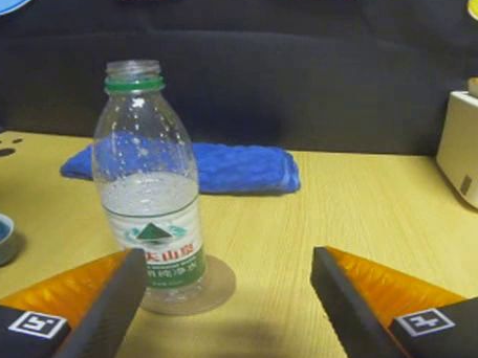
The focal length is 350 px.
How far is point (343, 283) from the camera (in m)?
0.112
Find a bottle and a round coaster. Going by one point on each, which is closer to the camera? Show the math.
Bottle: at (145, 170), depth ≈ 19.5 cm
Round coaster: at (219, 276), depth ≈ 30.1 cm
Depths: 19.5 < 30.1
Closer to the camera: bottle
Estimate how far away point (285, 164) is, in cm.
51.2
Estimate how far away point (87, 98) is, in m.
0.632
